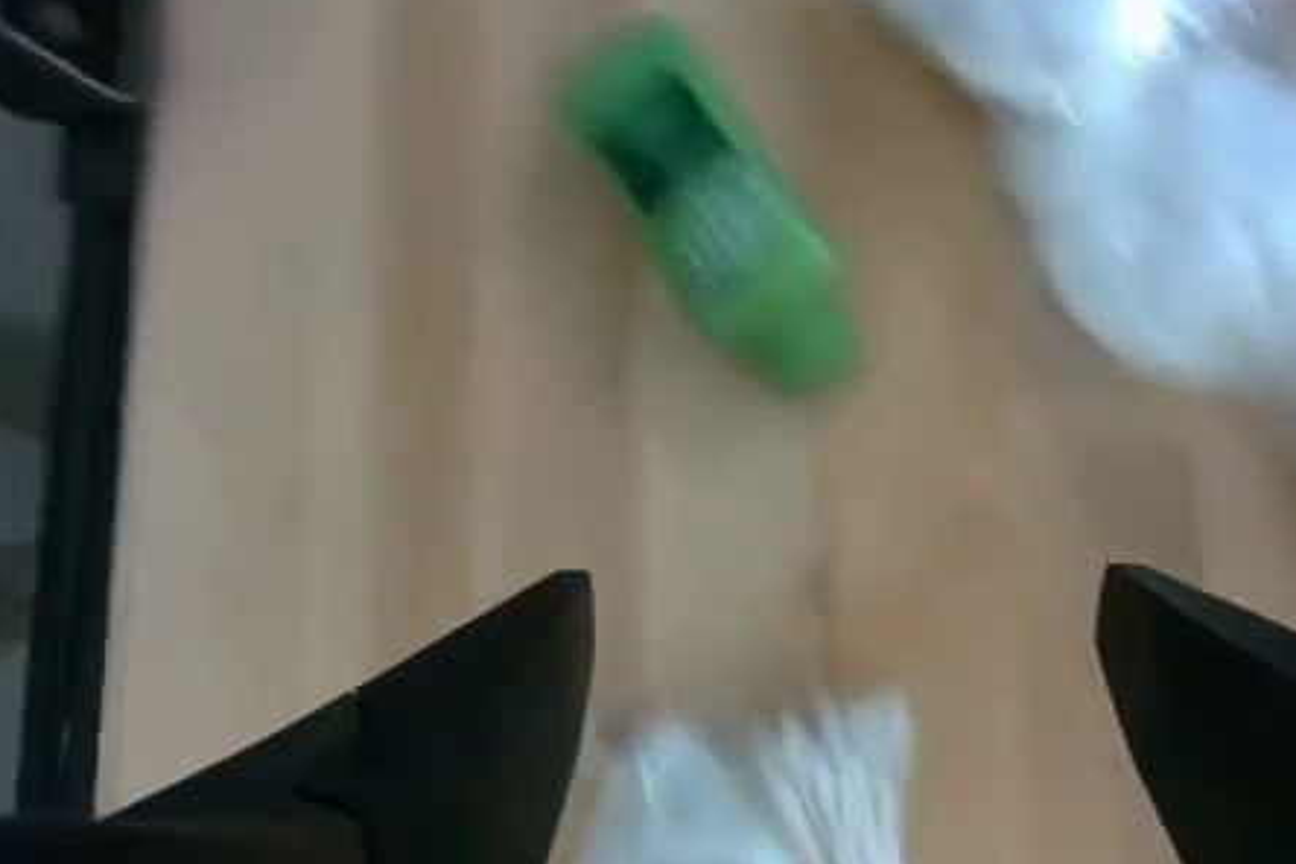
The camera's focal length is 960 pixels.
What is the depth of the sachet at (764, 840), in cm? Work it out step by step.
Physical span ≈ 6.6 cm
Opposite edges: (591, 840), (903, 840)
Span in the image = 903 - 591 = 312 px
Depth = focal length * physical span / span in the image = 960 * 6.6 / 312 = 20.3 cm
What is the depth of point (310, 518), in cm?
24.1
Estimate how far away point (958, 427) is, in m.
0.23
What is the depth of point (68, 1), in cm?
23.5
